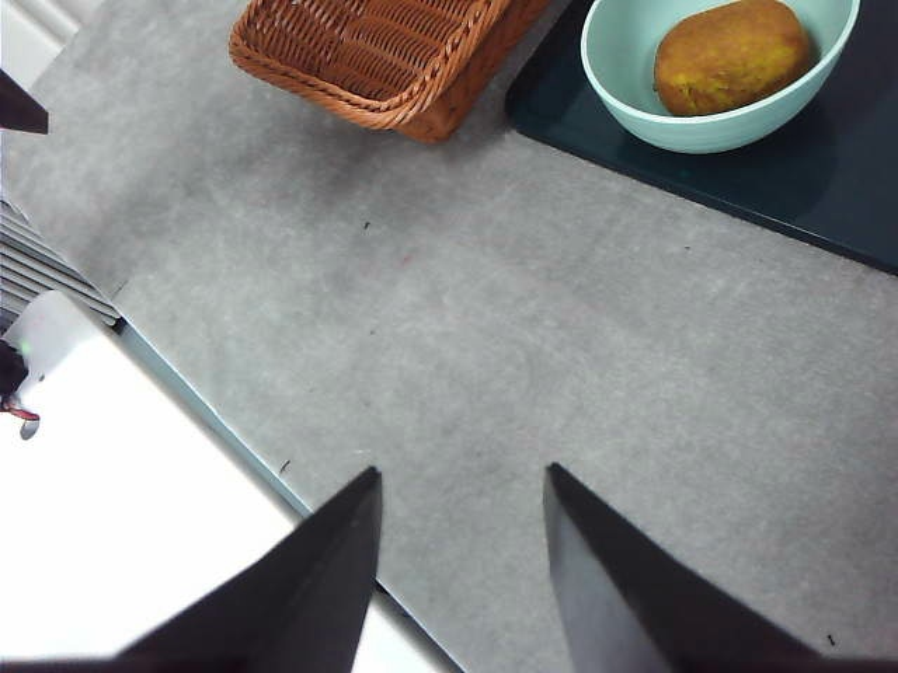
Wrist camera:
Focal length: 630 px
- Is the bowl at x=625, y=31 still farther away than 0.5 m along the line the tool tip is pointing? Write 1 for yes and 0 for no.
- 0
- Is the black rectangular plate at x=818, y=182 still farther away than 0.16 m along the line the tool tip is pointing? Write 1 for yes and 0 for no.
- 1
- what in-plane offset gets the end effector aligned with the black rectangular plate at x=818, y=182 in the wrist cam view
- 0.169 m to the right / 0.030 m up.
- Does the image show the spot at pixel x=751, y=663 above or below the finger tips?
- Below.
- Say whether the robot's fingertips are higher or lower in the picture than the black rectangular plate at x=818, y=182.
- Lower.
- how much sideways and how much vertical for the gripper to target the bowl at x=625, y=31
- 0.085 m to the right / 0.100 m up.
